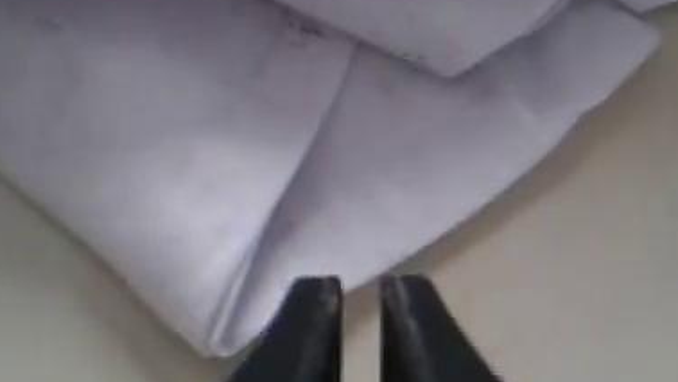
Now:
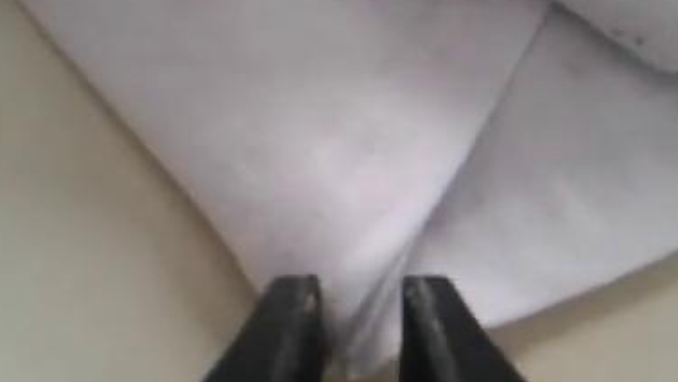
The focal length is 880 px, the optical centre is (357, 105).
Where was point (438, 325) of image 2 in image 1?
on the gripper
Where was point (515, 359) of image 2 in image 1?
[365, 323]
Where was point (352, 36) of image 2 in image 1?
[206, 111]
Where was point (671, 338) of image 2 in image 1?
[484, 283]
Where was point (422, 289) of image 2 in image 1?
on the gripper
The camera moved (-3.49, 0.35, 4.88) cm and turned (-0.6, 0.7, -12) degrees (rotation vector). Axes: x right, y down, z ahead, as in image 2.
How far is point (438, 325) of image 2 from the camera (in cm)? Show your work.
Match in image 1: it moves with the camera, so can't triangulate
Depth ~ 9.9 cm
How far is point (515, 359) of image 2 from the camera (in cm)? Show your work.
Match in image 1: (365, 323)
Lens distortion: small
Without the rotation = (365, 323) rotated by (0.6, -0.7, 12) degrees = (310, 309)
Shift in x = 310 - 515 = -205 px
Pixels from centre = 310 - 357 = -47 px
Depth = (focal length * move right - pixels from centre * move ahead) / shift = (880 * (-3.49) - (-47) * 4.88) / (-205) = (-3071.2 - (-229.36)) / (-205) = -2841.84 / (-205) = 13.9 cm
